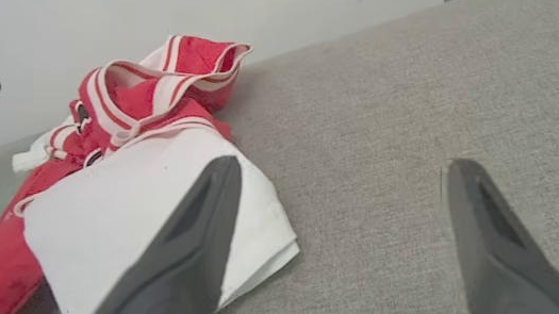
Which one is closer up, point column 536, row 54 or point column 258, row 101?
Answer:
point column 536, row 54
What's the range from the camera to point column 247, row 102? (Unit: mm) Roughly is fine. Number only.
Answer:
374
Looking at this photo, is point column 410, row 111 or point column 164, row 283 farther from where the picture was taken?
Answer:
point column 410, row 111
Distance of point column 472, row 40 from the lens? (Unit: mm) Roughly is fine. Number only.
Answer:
335
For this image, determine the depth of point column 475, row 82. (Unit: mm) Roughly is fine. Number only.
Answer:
296
